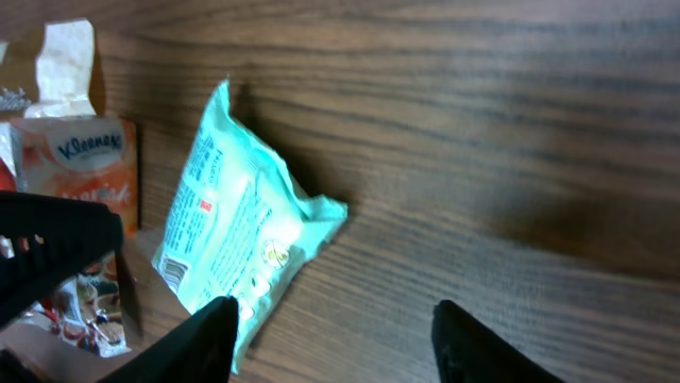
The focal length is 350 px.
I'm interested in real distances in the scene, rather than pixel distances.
d(the spot at <150, 353>, the spot at <217, 18>): 14.4 centimetres.
deeper of the spot at <262, 132> and the spot at <565, 72>: The spot at <262, 132>.
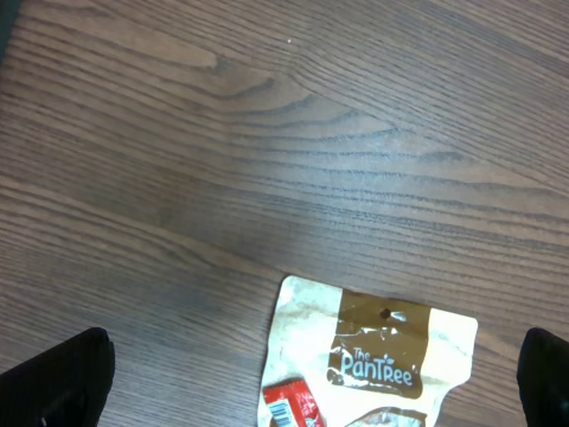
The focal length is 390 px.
d(the spot at <189, 151>, the spot at <377, 376>): 20.2 centimetres.
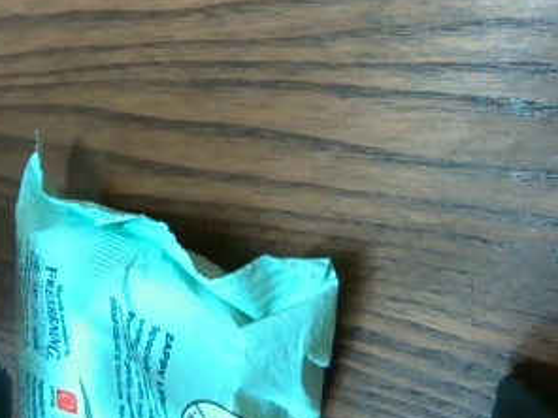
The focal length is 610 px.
d(the spot at <274, 351>, the spot at <353, 417>): 2.4 centimetres.
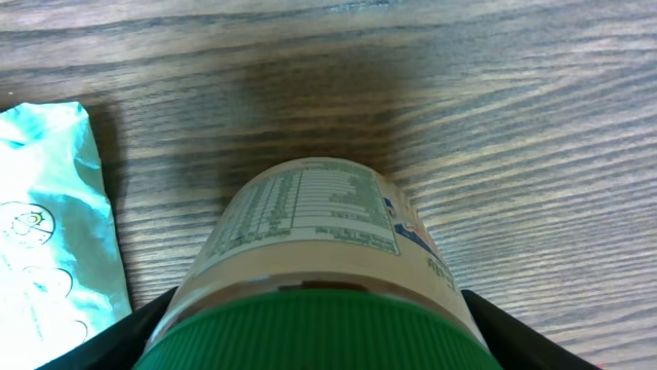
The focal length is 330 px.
d(the spot at <499, 333>, the spot at <432, 211>): 4.8 centimetres.
